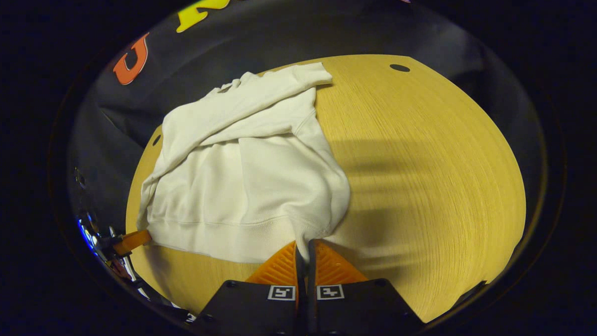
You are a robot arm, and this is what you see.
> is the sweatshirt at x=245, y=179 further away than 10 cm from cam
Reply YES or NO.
YES
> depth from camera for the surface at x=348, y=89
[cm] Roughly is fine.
25 cm, roughly.
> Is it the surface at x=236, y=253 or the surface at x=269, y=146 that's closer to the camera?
The surface at x=236, y=253 is in front.
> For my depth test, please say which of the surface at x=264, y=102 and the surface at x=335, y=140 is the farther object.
The surface at x=264, y=102, by depth.
